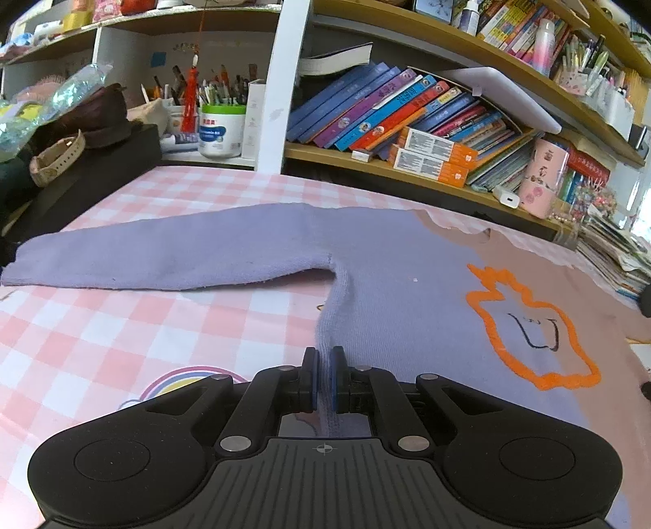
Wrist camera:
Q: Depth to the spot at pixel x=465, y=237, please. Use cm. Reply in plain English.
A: The distance between the lens and the spot at pixel x=465, y=237 is 35.5 centimeters.
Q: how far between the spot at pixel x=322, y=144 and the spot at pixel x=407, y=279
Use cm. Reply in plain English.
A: From the spot at pixel x=322, y=144 to the spot at pixel x=407, y=279 it is 38.1 centimeters.
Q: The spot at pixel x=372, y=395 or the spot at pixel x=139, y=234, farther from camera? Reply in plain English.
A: Of the spot at pixel x=372, y=395 and the spot at pixel x=139, y=234, the camera is farther from the spot at pixel x=139, y=234.
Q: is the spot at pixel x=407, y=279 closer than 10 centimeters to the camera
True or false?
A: False
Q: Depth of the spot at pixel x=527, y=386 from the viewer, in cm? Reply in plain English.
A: From the viewpoint of this photo, the spot at pixel x=527, y=386 is 16.5 centimeters away.
